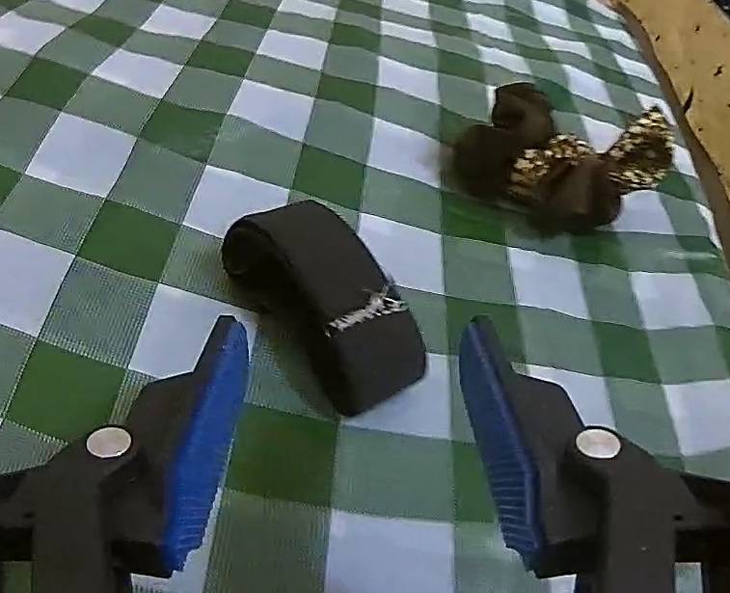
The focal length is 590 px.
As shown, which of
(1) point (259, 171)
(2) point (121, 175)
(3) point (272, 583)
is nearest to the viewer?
(3) point (272, 583)

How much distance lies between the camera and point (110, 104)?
211 mm

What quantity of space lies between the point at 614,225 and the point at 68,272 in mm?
227

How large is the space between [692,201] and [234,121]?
9.40 inches

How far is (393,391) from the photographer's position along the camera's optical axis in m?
0.171

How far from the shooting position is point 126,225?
0.185 meters

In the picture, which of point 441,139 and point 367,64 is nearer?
point 441,139

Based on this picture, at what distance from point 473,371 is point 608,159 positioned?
173 mm

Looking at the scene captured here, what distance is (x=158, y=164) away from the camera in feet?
0.667

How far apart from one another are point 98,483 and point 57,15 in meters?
0.256

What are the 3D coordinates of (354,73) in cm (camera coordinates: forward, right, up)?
(27.8, -0.5, 10.9)

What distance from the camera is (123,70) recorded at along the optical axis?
0.227m

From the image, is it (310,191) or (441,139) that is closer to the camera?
(310,191)

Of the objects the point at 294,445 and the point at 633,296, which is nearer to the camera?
the point at 294,445

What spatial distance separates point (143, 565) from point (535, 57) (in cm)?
37.1

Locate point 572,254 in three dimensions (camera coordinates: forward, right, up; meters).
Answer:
(0.240, 0.087, 0.016)

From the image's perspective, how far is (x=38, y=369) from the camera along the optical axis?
5.77 inches

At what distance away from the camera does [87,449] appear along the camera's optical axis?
7.3 cm

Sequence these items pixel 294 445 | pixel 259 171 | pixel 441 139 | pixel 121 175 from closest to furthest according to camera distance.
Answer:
1. pixel 294 445
2. pixel 121 175
3. pixel 259 171
4. pixel 441 139

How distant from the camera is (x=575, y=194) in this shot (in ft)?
0.760

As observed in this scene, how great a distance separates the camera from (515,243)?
0.236 m

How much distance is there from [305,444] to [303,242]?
0.188 ft

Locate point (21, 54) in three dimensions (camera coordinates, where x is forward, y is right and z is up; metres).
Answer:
(0.209, -0.149, 0.098)
